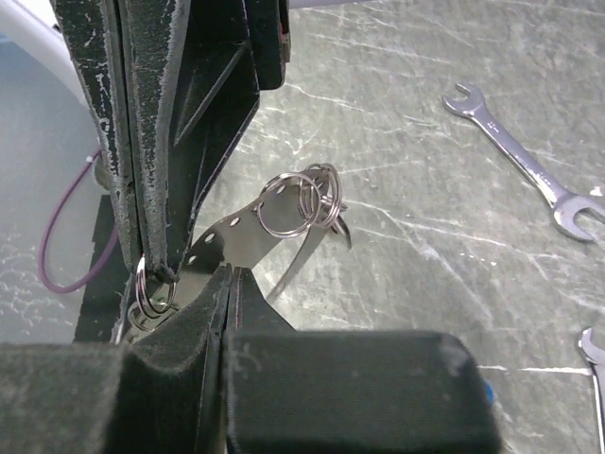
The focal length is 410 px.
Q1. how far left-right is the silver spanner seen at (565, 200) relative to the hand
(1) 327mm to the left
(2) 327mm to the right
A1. 2

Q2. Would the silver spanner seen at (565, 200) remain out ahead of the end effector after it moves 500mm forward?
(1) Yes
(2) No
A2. 2

